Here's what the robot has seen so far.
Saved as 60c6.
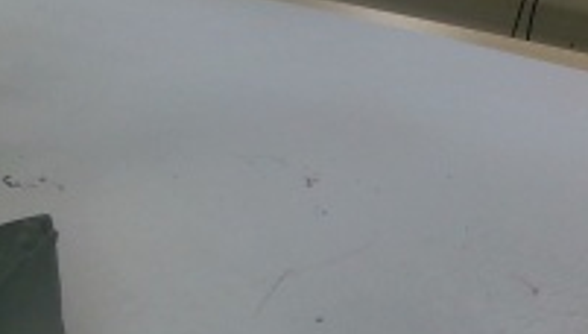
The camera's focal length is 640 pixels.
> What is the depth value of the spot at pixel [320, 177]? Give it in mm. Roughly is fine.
approx. 286 millimeters
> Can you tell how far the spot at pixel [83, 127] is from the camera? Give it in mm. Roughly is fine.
approx. 323 millimeters
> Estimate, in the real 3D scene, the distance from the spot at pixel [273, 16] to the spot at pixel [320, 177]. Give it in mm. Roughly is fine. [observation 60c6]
approx. 252 millimeters
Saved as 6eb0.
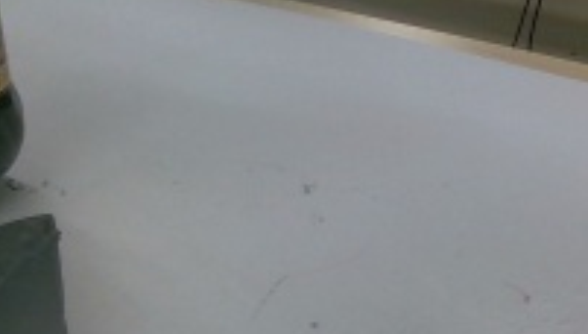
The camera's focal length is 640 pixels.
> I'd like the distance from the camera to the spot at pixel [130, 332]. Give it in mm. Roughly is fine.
approx. 201 millimeters
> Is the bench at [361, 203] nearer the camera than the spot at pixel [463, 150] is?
yes
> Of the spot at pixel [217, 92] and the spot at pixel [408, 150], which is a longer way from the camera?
the spot at pixel [217, 92]
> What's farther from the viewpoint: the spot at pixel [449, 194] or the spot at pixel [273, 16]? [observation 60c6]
the spot at pixel [273, 16]
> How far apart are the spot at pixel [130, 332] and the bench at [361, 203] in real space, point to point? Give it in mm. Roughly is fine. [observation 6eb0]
approx. 118 millimeters
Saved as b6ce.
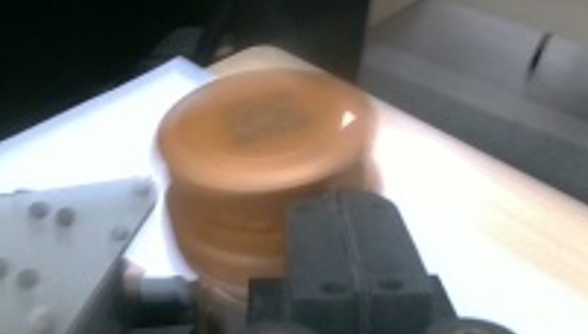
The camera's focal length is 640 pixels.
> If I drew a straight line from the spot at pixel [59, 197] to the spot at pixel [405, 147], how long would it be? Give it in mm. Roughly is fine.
approx. 409 millimeters
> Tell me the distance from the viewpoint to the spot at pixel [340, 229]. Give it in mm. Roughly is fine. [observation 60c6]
approx. 251 millimeters
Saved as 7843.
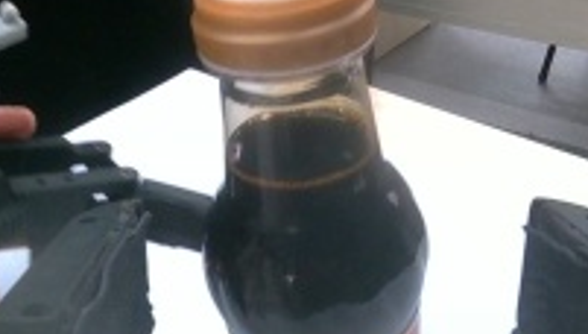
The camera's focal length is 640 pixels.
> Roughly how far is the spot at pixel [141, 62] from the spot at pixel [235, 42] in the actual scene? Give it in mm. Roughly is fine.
approx. 919 millimeters
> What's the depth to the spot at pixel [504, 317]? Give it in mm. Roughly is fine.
approx. 347 millimeters
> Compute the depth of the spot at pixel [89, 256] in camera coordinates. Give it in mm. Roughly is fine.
approx. 81 millimeters
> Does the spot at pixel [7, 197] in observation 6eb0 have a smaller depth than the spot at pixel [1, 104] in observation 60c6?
yes
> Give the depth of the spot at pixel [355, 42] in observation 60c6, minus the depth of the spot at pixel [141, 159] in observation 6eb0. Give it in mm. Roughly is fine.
151 millimeters
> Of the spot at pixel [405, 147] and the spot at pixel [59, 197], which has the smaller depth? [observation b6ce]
the spot at pixel [59, 197]
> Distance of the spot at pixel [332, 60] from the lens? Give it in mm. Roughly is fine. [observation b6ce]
approx. 1369 millimeters
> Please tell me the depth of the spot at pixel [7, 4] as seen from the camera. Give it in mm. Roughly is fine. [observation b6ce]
approx. 812 millimeters
